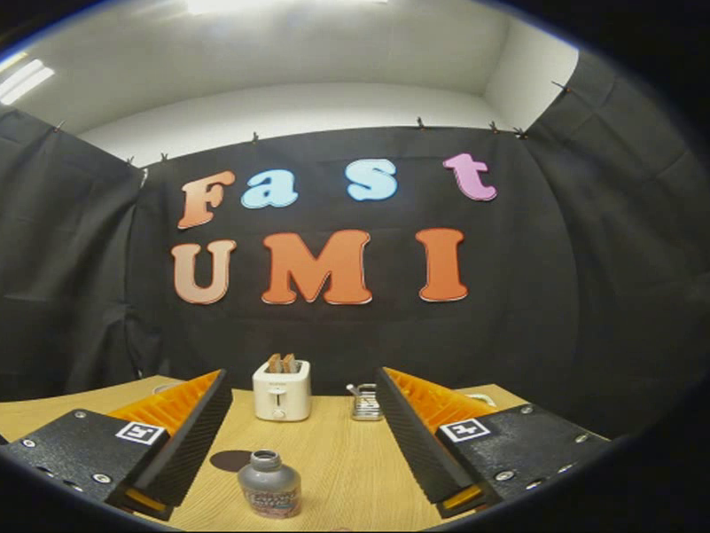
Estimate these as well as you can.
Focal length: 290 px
Question: how far away is the point at 408,309 from the camera in this shot
(Unit: m)
Answer: 0.921

Question: camera to the point at 383,311 distance pls
(Unit: m)
Answer: 0.923

Question: Which is at a greater distance from the camera, the point at 136,221 or the point at 261,92?
Answer: point at 261,92

Question: how about the point at 221,119, is it farther than 0.7 metres from the camera
Return a boolean.
Answer: True

Question: how far away is the point at 293,344 from the camera in this shot
(Unit: m)
Answer: 0.911

